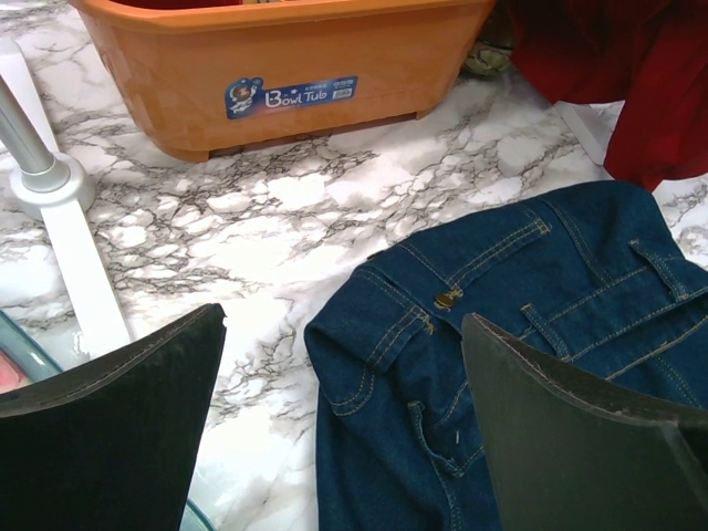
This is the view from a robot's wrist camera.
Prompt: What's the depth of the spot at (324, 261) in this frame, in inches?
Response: 15.9 inches

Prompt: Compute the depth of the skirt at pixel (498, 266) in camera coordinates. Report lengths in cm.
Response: 39.9 centimeters

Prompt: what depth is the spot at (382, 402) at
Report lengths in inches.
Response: 12.2 inches

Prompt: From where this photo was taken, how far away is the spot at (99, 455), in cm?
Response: 8.1 centimeters

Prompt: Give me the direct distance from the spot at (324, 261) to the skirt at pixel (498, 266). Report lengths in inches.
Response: 6.3 inches

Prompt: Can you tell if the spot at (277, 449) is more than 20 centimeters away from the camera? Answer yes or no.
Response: Yes

